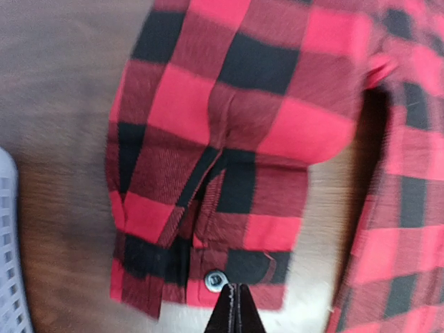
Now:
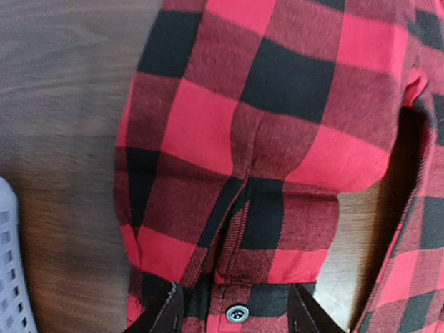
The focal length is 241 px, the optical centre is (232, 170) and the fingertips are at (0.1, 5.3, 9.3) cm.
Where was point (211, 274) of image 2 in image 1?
[190, 238]
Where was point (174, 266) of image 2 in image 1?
[154, 227]
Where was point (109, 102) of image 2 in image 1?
[104, 85]
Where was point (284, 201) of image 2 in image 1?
[256, 170]
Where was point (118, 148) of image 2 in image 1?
[111, 123]
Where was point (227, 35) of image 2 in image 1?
[207, 28]
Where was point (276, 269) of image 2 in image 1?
[251, 234]
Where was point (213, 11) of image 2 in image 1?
[196, 10]
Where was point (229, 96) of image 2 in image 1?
[208, 77]
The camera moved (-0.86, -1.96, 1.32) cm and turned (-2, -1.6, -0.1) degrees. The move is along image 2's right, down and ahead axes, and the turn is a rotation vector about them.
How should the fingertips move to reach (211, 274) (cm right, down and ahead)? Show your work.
Match in image 1: (190, 238)
Lens distortion: too large to triangulate
Depth by eye ~ 11.0 cm
Right of the camera ~ -1.1 cm
Down from the camera ~ 5.1 cm
From the fingertips = (right, down, depth) - fingertips = (-1.1, 5.1, 11.0) - (0.1, 5.3, 9.3) = (-1.2, -0.2, 1.7) cm
If I closed now, would that point be between the fingertips? no
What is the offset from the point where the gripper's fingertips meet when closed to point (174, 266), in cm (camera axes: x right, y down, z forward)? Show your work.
Match in image 1: (154, 227)
Lens distortion: too large to triangulate
Depth by eye ~ 10.6 cm
Right of the camera ~ -2.8 cm
Down from the camera ~ 4.6 cm
From the fingertips = (right, down, depth) - fingertips = (-2.8, 4.6, 10.6) - (0.1, 5.3, 9.3) = (-2.9, -0.7, 1.3) cm
If I closed now, would that point be between the fingertips? maybe
